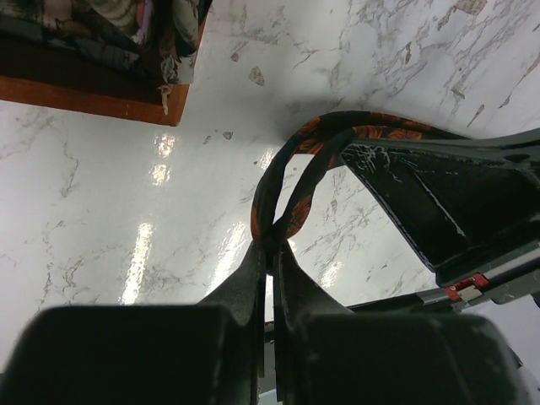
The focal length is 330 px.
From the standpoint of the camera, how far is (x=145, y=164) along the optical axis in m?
0.17

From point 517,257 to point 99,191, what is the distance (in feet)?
0.65

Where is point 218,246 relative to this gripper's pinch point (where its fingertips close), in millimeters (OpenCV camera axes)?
(-37, 11, 78)

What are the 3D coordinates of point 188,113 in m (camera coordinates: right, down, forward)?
(-0.042, -0.044, 0.160)

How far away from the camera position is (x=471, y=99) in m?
0.26

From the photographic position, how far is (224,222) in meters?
0.22

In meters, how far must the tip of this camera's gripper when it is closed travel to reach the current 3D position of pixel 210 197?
0.07

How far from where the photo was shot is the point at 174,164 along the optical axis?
0.567ft

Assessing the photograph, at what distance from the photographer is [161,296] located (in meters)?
0.23

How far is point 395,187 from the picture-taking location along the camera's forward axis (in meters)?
0.17

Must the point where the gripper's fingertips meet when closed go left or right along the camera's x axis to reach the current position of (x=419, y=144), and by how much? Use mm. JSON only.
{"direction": "right", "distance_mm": 76}

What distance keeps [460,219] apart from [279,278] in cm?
11.3

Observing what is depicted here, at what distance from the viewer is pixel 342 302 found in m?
0.38

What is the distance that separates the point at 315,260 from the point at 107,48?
233mm

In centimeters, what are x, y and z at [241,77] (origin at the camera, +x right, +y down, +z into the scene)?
(-1.6, -6.2, 16.1)

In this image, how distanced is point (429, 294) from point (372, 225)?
0.30 metres

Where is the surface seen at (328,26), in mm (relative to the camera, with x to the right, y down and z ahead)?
(27, -90, 166)

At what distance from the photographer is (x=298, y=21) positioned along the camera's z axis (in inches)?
6.20

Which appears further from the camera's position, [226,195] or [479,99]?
[479,99]

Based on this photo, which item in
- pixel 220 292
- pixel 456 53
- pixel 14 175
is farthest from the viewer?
pixel 456 53

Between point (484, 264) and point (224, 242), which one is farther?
point (224, 242)

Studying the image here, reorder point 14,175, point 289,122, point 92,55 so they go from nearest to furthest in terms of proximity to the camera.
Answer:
point 92,55 → point 14,175 → point 289,122

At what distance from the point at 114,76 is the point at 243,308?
86mm

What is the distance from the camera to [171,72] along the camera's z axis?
8.8 cm

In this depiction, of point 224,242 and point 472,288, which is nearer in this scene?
point 472,288

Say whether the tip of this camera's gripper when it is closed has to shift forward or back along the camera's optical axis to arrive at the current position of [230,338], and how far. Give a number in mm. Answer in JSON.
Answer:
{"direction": "back", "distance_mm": 110}

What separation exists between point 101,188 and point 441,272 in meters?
0.18
